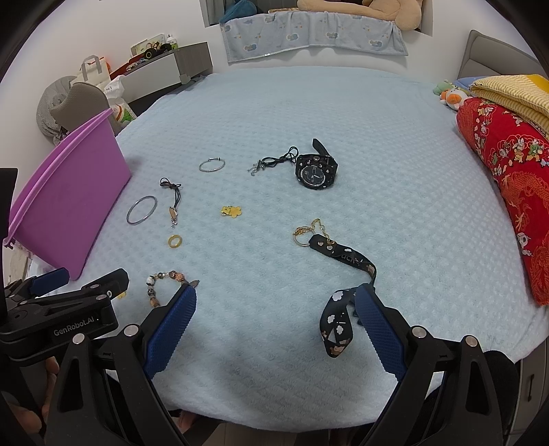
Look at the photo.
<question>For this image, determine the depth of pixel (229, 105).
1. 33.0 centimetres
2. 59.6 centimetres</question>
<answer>2.</answer>
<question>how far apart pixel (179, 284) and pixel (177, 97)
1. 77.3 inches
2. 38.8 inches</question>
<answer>2.</answer>
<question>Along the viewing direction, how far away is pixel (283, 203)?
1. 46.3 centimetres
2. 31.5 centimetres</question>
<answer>2.</answer>
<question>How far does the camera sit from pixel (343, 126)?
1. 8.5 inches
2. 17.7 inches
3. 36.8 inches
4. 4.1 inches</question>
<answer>2.</answer>
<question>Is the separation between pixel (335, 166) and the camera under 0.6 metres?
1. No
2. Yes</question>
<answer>2.</answer>
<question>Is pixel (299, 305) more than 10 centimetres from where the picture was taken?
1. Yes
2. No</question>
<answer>1.</answer>
